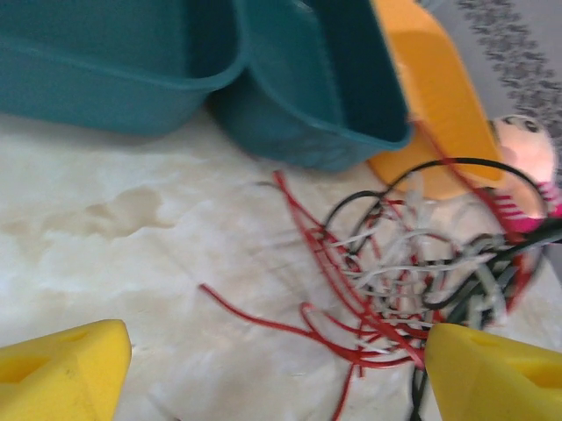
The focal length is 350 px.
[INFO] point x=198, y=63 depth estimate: 23.3 centimetres
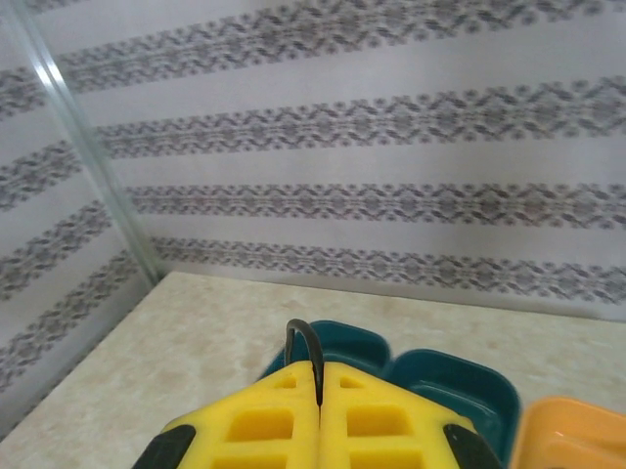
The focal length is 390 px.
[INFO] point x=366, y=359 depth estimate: 60.9 centimetres
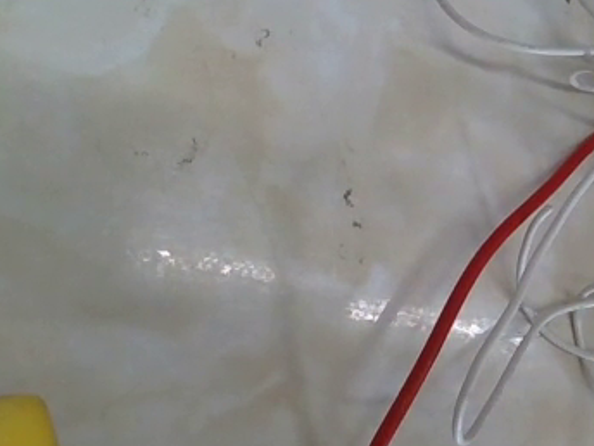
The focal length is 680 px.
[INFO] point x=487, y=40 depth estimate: 15.5 centimetres
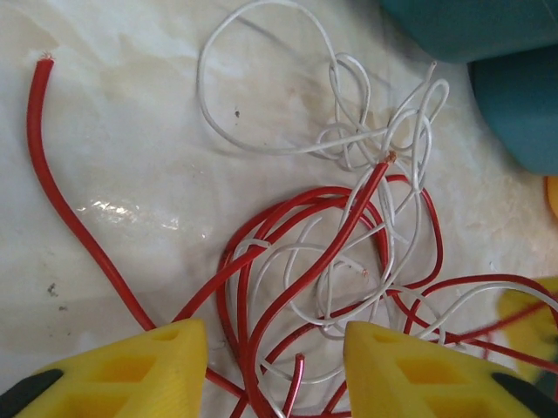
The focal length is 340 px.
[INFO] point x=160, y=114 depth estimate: 10.7 centimetres
